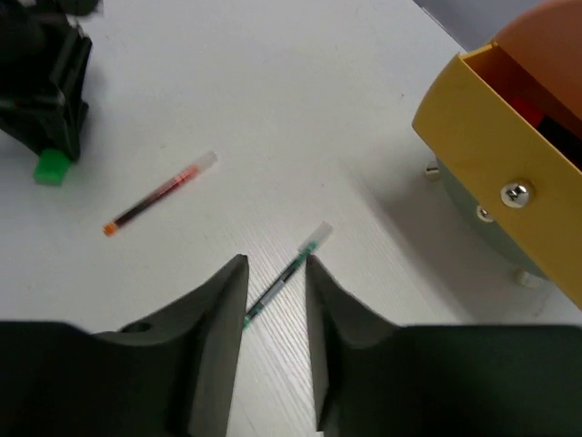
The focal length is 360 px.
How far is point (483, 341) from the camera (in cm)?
3.3
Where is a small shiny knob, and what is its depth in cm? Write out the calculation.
Position in the image: (516, 195)
Edges: (516, 183), (516, 208)
Span in pixels = 208 - 183 = 25 px
Physical span ~ 1.8 cm
Depth = focal length * physical span / span in pixels = 360 * 1.8 / 25 = 25.9 cm
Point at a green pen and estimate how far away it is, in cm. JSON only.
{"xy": [322, 232], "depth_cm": 38.3}
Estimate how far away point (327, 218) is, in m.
0.392
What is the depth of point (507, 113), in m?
0.256
